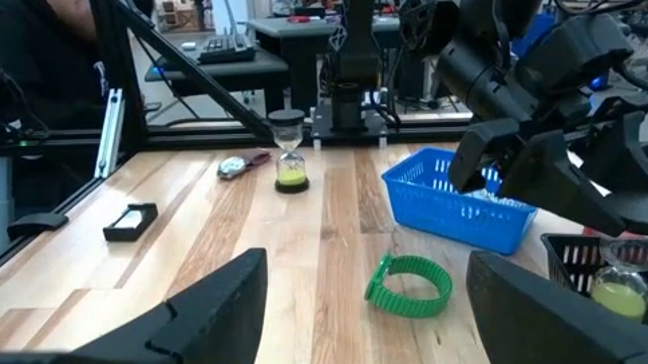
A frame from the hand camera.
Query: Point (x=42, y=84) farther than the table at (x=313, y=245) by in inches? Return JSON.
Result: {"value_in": 22.1}
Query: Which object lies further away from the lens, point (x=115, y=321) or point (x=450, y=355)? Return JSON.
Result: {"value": "point (x=115, y=321)"}
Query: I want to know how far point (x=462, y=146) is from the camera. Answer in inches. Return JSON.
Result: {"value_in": 11.6}
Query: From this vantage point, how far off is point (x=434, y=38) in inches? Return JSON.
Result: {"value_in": 15.5}
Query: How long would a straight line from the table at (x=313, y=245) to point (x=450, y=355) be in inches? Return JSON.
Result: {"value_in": 7.2}
